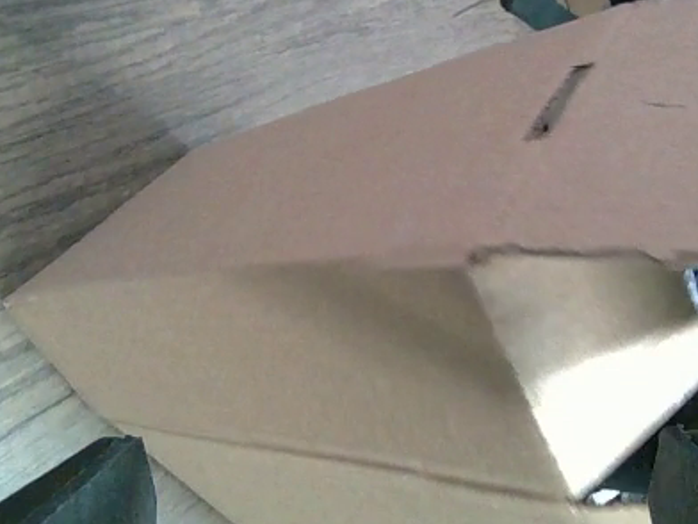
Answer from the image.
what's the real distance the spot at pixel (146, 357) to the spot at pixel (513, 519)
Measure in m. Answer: Around 0.100 metres, point to point.
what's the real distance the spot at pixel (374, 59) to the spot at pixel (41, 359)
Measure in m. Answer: Around 0.217 metres, point to point.
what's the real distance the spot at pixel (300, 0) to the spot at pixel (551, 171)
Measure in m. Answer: Around 0.255 metres, point to point.
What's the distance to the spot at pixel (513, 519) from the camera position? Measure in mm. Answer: Roughly 130 millimetres from the viewpoint.
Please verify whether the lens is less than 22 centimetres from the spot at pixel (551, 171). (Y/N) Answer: Y
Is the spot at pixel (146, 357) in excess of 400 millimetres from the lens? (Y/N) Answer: N
